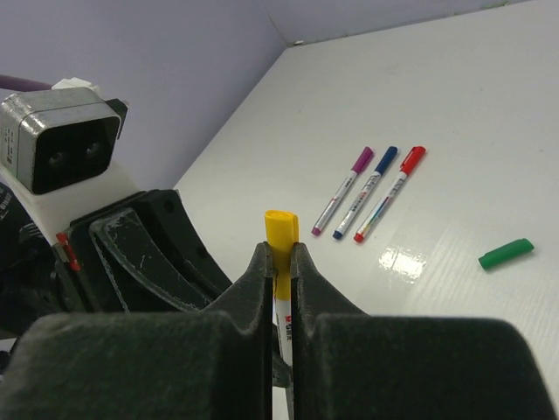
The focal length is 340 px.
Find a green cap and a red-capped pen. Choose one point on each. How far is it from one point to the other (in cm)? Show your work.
Green cap: at (519, 247), depth: about 28.7 cm
Red-capped pen: at (416, 153), depth: about 40.9 cm
Offset across the image: about 10.9 cm
Depth offset = 40.9 - 28.7 = 12.2 cm
Total distance = sqrt(offset across the image^2 + depth offset^2) = sqrt(10.9^2 + 12.2^2) = 16.4 cm
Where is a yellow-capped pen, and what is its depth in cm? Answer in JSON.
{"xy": [282, 223], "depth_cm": 13.6}
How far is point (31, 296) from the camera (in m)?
0.21
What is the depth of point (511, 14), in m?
0.47
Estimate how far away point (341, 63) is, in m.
0.66
